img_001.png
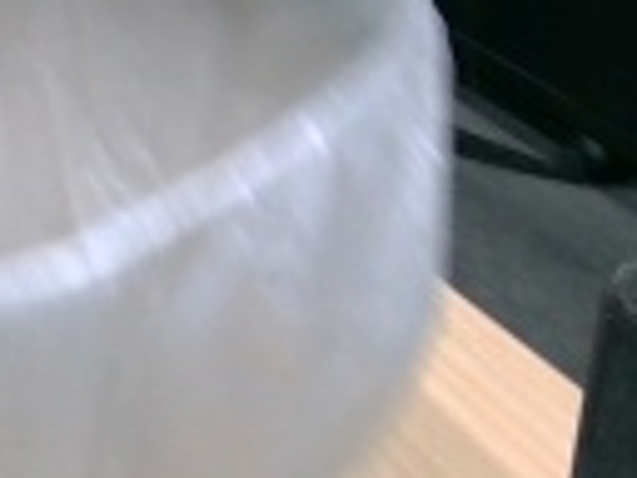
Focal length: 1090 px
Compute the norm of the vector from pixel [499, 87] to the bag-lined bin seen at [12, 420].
approximately 179.7 centimeters
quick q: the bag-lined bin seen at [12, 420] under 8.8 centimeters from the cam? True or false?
false
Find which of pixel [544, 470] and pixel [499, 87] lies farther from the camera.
pixel [499, 87]
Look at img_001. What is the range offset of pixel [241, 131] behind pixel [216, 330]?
approximately 11.4 centimeters
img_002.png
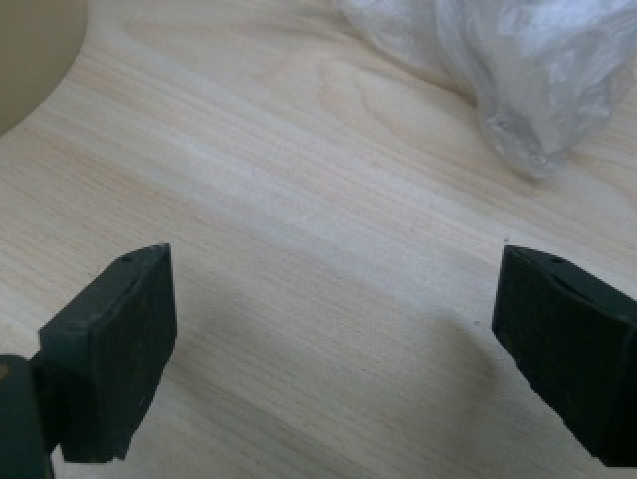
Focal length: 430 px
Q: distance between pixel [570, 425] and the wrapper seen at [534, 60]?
approximately 8.8 centimeters
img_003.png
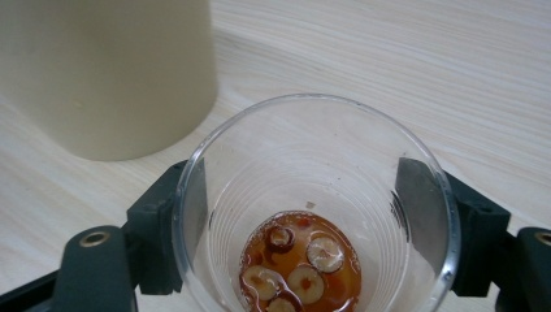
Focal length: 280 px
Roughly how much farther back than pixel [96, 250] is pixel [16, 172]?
approximately 13.3 centimeters
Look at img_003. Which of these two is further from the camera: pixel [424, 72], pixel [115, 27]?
pixel [424, 72]
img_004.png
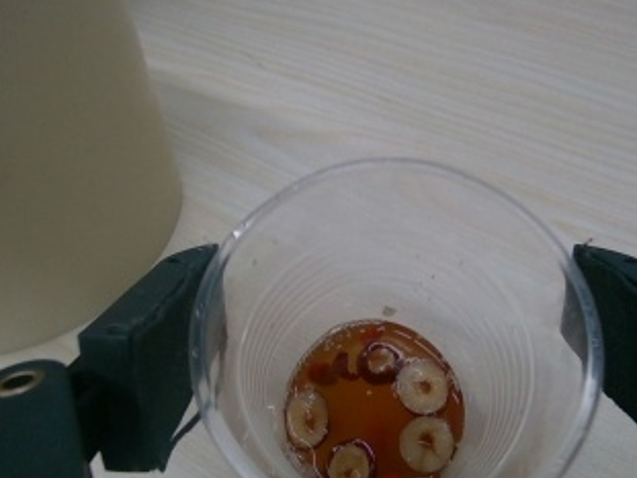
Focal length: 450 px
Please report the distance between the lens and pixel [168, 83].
approximately 27.7 centimeters
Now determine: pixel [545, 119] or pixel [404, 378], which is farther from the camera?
pixel [545, 119]
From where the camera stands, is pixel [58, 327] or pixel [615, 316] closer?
pixel [615, 316]
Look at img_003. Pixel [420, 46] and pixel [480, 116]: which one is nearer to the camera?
pixel [480, 116]
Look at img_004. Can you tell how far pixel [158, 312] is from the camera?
approximately 7.1 centimeters
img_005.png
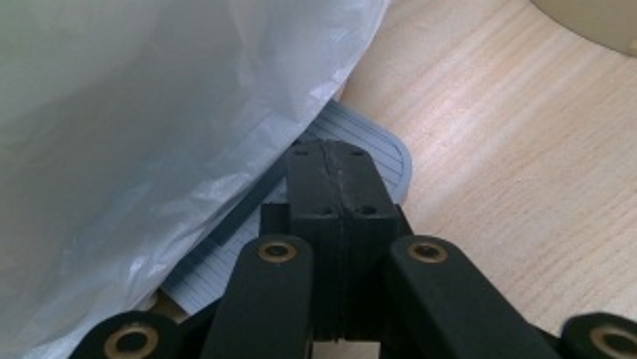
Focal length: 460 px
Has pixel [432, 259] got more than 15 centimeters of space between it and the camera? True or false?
false
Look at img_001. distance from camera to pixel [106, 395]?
approximately 18.7 centimeters
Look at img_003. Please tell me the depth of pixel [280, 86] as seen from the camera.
approximately 24.2 centimeters
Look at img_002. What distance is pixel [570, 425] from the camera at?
approximately 7.3 centimeters
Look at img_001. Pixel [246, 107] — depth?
approximately 30.9 centimeters
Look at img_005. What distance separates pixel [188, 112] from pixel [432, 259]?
approximately 4.8 centimeters
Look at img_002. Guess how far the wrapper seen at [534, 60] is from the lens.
approximately 11.4 centimeters
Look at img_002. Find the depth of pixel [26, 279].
approximately 11.4 centimeters
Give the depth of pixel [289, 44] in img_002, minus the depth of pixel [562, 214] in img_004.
-4.5 centimeters
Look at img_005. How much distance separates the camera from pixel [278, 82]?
approximately 9.5 centimeters
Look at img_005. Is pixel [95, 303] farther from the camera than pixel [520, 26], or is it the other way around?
pixel [520, 26]
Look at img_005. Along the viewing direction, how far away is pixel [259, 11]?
approximately 8.3 centimeters
